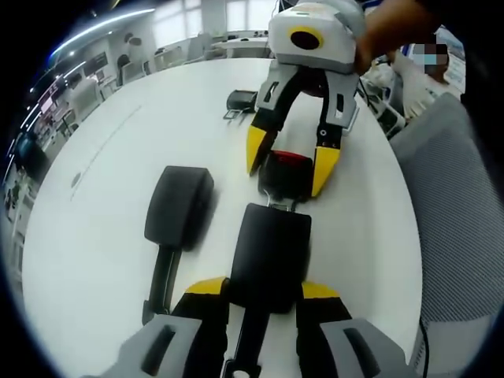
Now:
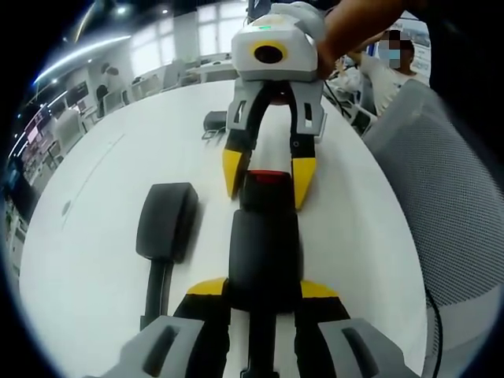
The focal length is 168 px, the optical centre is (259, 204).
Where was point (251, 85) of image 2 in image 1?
[285, 68]
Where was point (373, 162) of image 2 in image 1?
[397, 169]
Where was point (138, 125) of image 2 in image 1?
[157, 97]
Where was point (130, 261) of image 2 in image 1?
[138, 244]
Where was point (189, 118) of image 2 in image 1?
[212, 94]
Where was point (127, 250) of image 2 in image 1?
[135, 232]
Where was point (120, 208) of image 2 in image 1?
[131, 185]
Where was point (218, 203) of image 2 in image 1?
[233, 191]
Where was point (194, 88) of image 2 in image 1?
[219, 63]
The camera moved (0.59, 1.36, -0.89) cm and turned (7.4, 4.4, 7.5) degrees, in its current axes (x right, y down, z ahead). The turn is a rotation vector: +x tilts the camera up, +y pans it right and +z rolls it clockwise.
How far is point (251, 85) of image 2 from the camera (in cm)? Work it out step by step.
In image 1: (285, 68)
Lens distortion: too large to triangulate
Estimated depth ≈ 15.1 cm
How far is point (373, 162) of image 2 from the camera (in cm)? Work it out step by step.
In image 1: (397, 169)
Lens distortion: too large to triangulate
Estimated depth ≈ 22.8 cm
